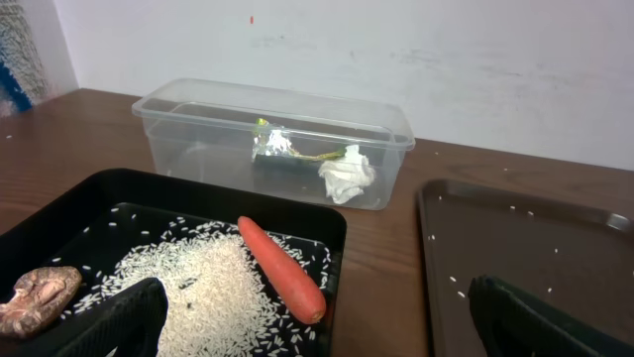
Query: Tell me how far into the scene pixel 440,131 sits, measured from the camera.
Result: about 602 mm
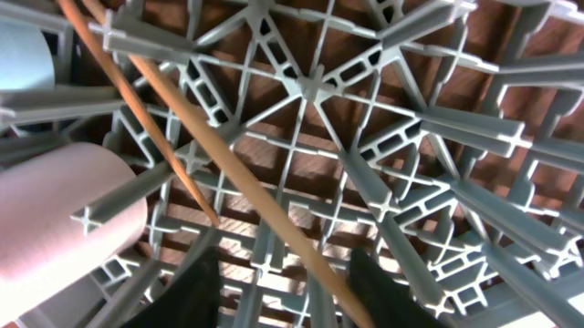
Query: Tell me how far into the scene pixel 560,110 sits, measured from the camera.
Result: about 172 mm
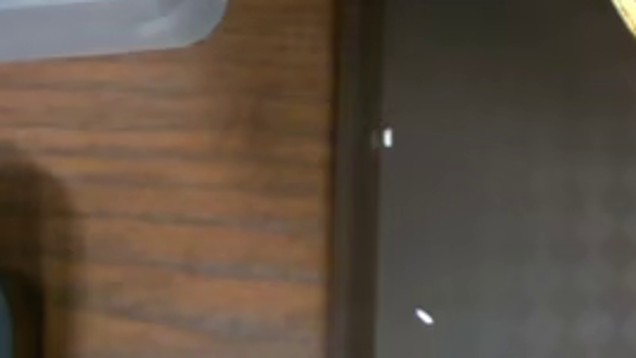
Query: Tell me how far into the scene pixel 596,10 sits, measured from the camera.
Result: about 261 mm
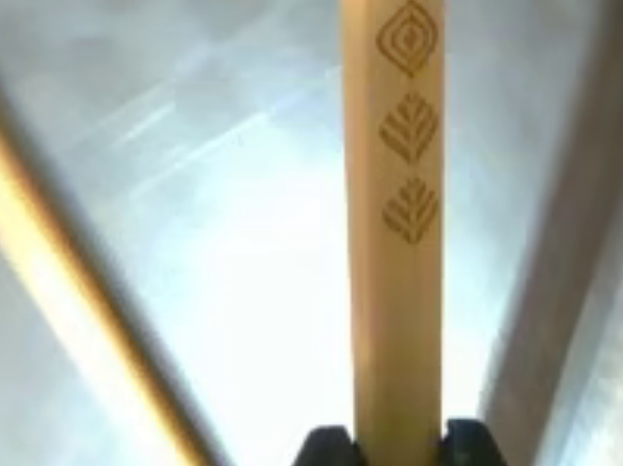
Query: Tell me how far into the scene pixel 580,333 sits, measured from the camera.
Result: about 171 mm
